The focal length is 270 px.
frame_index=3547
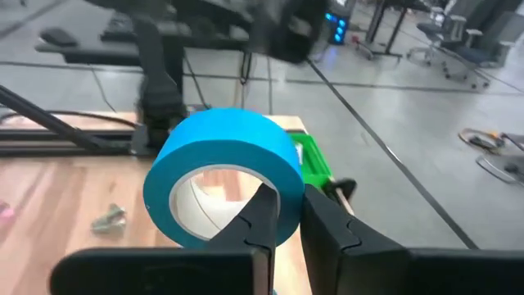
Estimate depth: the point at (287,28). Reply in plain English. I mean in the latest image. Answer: It's roughly 0.21 m from the lens.
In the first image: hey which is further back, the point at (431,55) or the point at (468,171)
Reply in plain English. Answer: The point at (431,55) lies farther out.
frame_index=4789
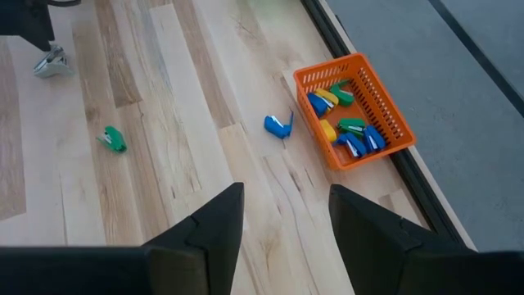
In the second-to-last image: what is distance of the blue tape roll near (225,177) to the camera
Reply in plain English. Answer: That's 0.60 m.
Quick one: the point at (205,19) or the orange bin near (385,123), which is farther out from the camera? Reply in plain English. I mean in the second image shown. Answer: The point at (205,19).
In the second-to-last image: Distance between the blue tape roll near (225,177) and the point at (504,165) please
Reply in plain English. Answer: Approximately 2.99 m.
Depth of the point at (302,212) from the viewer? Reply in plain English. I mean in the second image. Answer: Roughly 0.36 m.
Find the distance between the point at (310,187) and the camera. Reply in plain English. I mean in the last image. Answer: About 0.37 m.
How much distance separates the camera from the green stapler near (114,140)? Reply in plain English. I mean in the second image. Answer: The camera is 0.36 m from the green stapler near (114,140).
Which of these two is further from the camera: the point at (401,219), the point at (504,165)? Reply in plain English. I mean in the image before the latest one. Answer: The point at (504,165) is the farther one.
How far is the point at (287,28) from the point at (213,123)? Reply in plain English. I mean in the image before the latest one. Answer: Straight line: 0.15 m.
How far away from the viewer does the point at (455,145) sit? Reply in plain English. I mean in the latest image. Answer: About 1.36 m.
